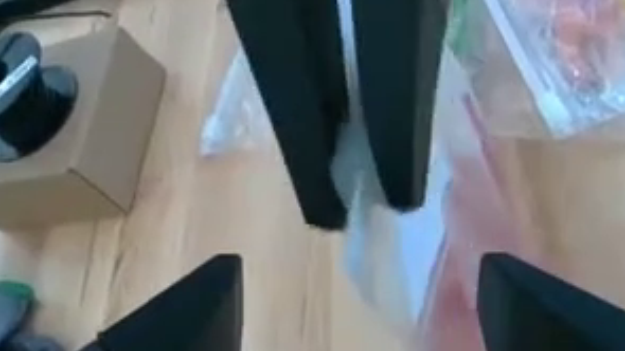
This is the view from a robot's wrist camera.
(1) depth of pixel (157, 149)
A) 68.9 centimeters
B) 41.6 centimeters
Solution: B
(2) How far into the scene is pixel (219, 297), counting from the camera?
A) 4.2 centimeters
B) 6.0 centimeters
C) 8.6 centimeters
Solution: C
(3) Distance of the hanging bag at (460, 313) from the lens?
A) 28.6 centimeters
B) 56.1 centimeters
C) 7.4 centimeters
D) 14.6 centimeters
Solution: A
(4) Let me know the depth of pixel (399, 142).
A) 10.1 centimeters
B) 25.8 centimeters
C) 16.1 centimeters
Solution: A
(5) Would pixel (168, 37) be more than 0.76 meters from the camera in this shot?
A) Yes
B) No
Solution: B
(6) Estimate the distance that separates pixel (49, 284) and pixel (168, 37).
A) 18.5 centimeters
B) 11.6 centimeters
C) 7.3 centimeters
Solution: A
